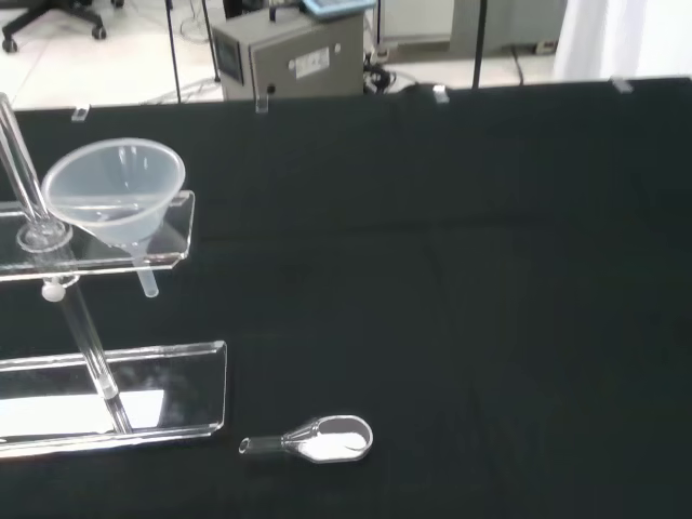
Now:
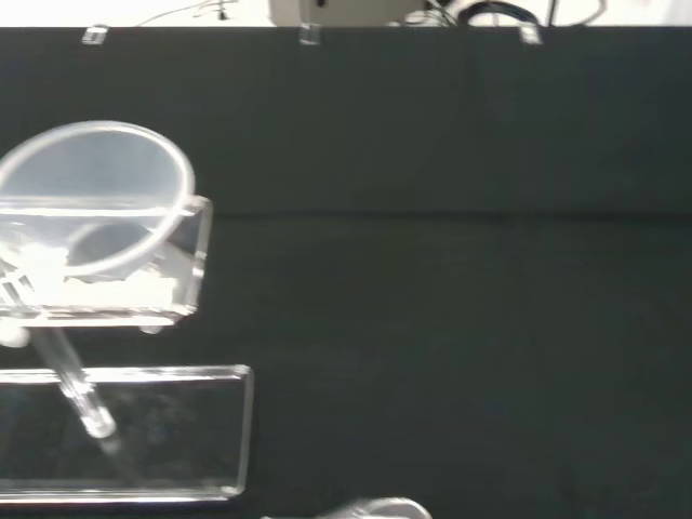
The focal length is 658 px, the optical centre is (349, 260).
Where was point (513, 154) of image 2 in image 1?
[427, 183]
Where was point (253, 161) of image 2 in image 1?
[220, 199]
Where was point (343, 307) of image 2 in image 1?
[297, 298]
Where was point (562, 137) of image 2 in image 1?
[466, 169]
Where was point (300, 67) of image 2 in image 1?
[254, 129]
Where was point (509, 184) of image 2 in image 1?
[425, 204]
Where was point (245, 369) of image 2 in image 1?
[222, 343]
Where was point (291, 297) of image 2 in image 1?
[255, 294]
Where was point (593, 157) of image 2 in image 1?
[490, 182]
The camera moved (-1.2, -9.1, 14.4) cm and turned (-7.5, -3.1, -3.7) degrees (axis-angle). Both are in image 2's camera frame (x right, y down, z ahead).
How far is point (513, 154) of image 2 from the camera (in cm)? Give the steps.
Match in image 1: (427, 183)
Lens distortion: small
Without the rotation = (427, 183) rotated by (7.5, 3.1, 3.7) degrees = (474, 99)
Shift in y = 99 − 154 = -55 px
Pixels from centre = 99 − 260 = -161 px
Depth = (focal length × move down − pixels from centre × move ahead) ÷ shift = (658 × (-9.1) − (-161) × 14.4) ÷ (-55) = (-5987.8 − (-2318.4)) ÷ (-55) = -3669.4 ÷ (-55) = 66.7 cm
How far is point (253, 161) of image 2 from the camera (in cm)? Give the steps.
Match in image 1: (220, 199)
Lens distortion: small
Without the rotation = (220, 199) rotated by (7.5, 3.1, 3.7) degrees = (261, 104)
Shift in y = 104 − 161 = -57 px
Pixels from centre = 104 − 260 = -156 px
Depth = (focal length × move down − pixels from centre × move ahead) ÷ shift = (658 × (-9.1) − (-156) × 14.4) ÷ (-57) = (-5987.8 − (-2246.4)) ÷ (-57) = -3741.4 ÷ (-57) = 65.6 cm
